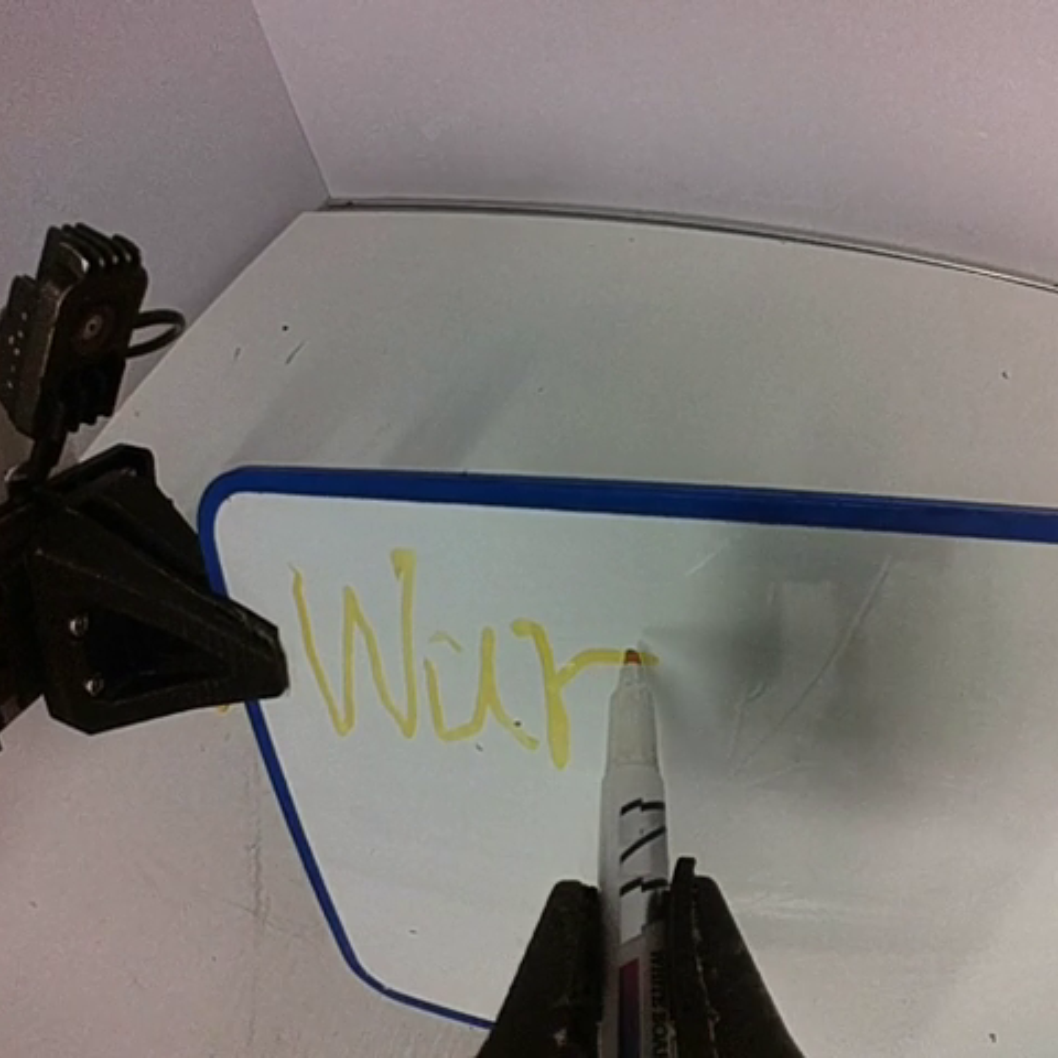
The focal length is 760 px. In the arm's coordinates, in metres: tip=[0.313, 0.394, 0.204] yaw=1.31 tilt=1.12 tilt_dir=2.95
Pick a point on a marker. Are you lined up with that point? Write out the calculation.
Marker: pixel (633, 858)
Spot straight below the gripper: (716, 981)
Offset right in the picture ≈ -0.002 m
Offset up in the picture ≈ 0.007 m
Picture right, in the arm's axes = (cos(yaw), sin(yaw)) = (cos(1.31), sin(1.31)) = (0.258, 0.966)
Picture up, in the arm's axes = (-sin(yaw), cos(yaw)) = (-0.966, 0.258)
Move = offset right * picture right + offset up * picture up = -0.002 * (0.258, 0.966) + 0.007 * (-0.966, 0.258) = (-0.007, 0.000) m
Target = tip + move = (0.313, 0.394) + (-0.007, 0.000) = (0.306, 0.394) m
Distance to move = sqrt((-0.007)^2 + 0.000^2) = 0.007 m
Lined up (within 0.02 m)? 0.007 < 0.02, so yes
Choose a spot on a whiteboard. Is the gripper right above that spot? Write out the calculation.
Whiteboard: pixel (1006, 759)
Spot straight below the gripper: (716, 981)
Offset right in the picture ≈ 0.073 m
Offset up in the picture ≈ 0.033 m
Picture right, in the arm's axes = (cos(yaw), sin(yaw)) = (cos(1.31), sin(1.31)) = (0.258, 0.966)
Picture up, in the arm's axes = (-sin(yaw), cos(yaw)) = (-0.966, 0.258)
Move = offset right * picture right + offset up * picture up = 0.073 * (0.258, 0.966) + 0.033 * (-0.966, 0.258) = (-0.013, 0.079) m
Target = tip + move = (0.313, 0.394) + (-0.013, 0.079) = (0.300, 0.473) m
Distance to move = sqrt((-0.013)^2 + 0.079^2) = 0.080 m
Lined up (within 0.02 m)? 0.080 >= 0.02, so no
